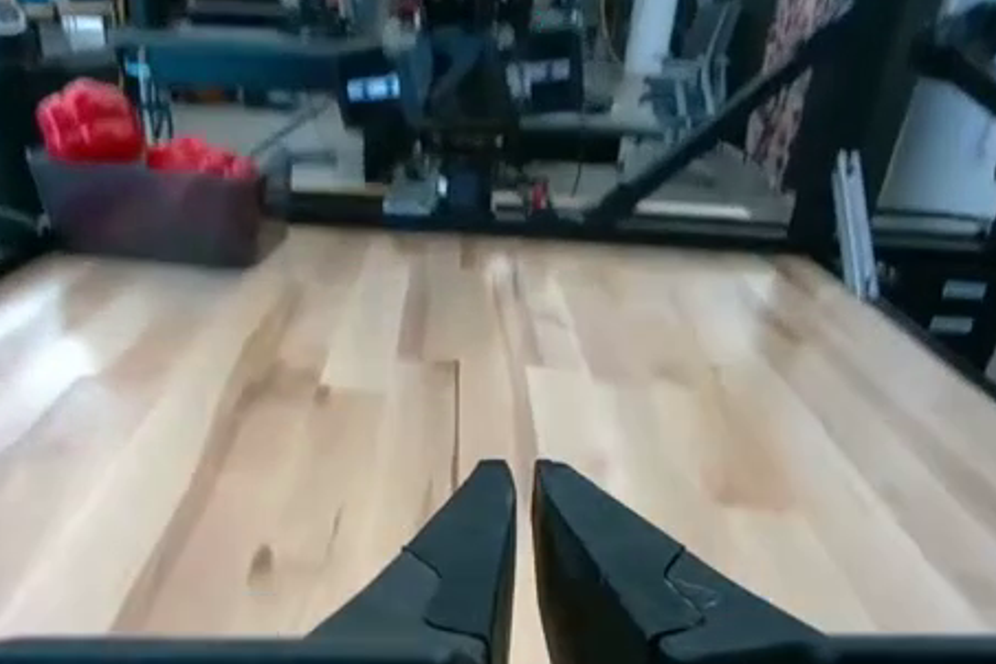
What's the distance from my viewpoint to the red pepper at 89,124?

562 millimeters

How wide should I open the fingers to get around the red pepper at 89,124?

77 millimeters

